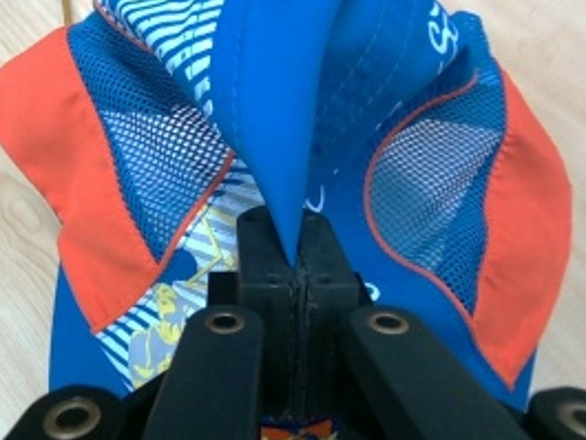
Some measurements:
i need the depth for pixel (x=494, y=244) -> The camera is 14.6 cm from pixel (x=494, y=244).
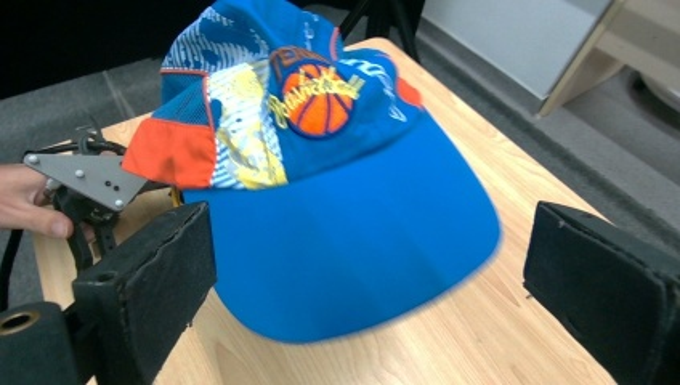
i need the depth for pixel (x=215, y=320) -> The camera is 34.5 cm from pixel (x=215, y=320).
